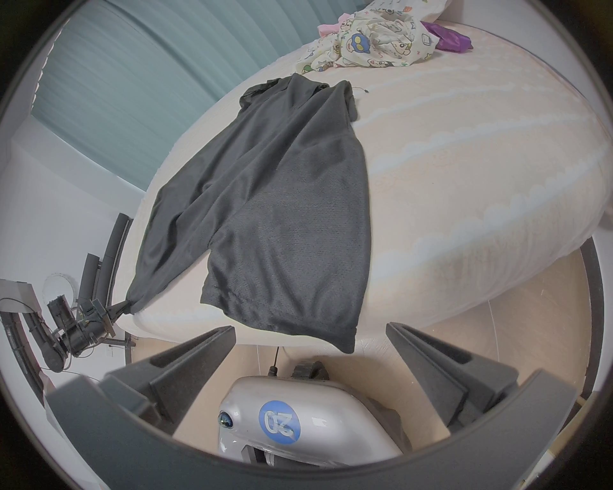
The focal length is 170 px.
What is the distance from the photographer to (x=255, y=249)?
14.1cm

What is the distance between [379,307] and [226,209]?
0.188m

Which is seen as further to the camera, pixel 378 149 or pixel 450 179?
pixel 378 149

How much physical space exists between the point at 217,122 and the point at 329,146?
57.8 cm

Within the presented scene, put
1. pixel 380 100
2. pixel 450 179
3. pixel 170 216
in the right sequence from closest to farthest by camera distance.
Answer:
1. pixel 450 179
2. pixel 380 100
3. pixel 170 216

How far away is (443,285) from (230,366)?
835 millimetres

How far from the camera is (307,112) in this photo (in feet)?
0.619

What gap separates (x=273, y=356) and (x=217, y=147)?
66.7cm

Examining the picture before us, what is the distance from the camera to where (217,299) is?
13.6cm

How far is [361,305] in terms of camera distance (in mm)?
97

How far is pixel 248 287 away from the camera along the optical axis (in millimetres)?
130

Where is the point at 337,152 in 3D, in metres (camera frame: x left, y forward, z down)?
(-0.030, 0.142, -0.088)

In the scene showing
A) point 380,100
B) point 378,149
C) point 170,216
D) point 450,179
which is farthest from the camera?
point 170,216

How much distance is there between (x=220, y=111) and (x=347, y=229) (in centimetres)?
85.3

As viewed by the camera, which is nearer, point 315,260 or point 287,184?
point 315,260

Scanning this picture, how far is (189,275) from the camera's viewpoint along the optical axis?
186 millimetres

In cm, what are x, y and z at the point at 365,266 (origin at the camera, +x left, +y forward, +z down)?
(-3.7, 9.8, 1.3)

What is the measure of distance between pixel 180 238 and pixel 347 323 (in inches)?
10.79

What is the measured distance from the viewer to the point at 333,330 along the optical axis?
0.105 metres

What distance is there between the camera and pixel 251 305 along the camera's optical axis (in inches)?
4.99

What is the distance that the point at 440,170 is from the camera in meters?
0.096

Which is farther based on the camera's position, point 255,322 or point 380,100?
point 380,100

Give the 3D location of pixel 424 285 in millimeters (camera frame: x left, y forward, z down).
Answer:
(-72, 87, 24)
